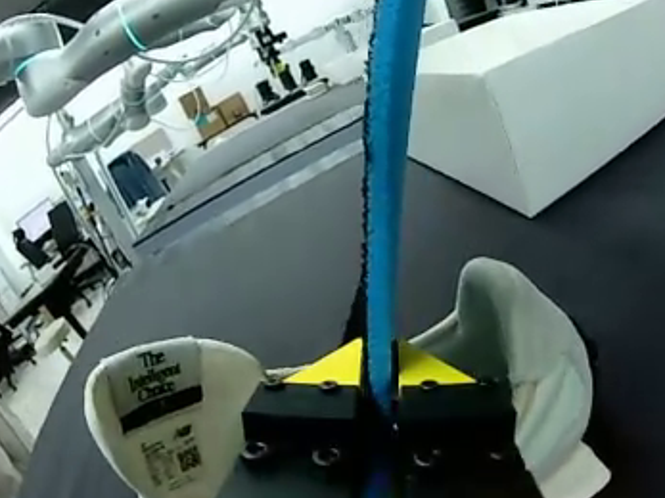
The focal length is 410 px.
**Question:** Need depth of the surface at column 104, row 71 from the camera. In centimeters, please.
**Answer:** about 52.9 cm

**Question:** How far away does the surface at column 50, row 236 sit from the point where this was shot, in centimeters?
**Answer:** about 430.0 cm

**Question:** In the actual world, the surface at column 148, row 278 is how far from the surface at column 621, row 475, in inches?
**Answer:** about 31.8 in

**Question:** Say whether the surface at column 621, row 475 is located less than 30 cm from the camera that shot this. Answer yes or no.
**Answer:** yes

